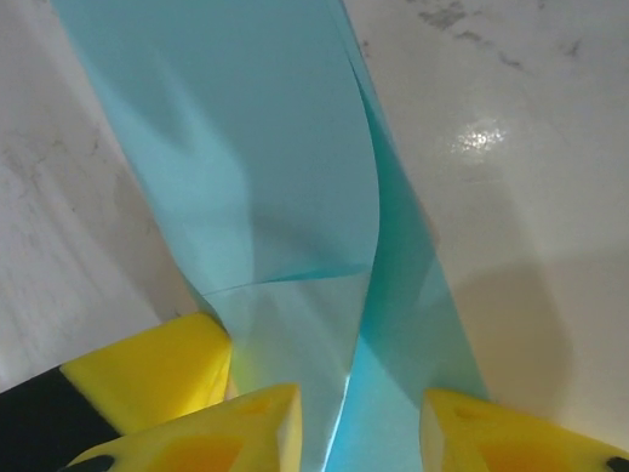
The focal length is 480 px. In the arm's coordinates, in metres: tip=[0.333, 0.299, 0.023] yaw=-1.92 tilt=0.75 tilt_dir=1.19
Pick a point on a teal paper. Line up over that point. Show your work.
Teal paper: pixel (212, 37)
Spot straight below the gripper: (395, 384)
Gap right in the image ≈ -0.051 m
Gap up in the image ≈ 0.068 m
Image right, in the arm's axes = (cos(yaw), sin(yaw)) = (cos(-1.92), sin(-1.92)) = (-0.342, -0.940)
Image up, in the arm's axes = (-sin(yaw), cos(yaw)) = (0.940, -0.342)
Move = gap right × image right + gap up × image up = -0.051 × (-0.342, -0.940) + 0.068 × (0.940, -0.342) = (0.081, 0.025) m
Target = tip + move = (0.333, 0.299) + (0.081, 0.025) = (0.414, 0.324) m
Length of the move = √(0.081² + 0.025²) = 0.085 m
Lined up to begin with (within 0.02 m)? 0.085 ≥ 0.02, so no
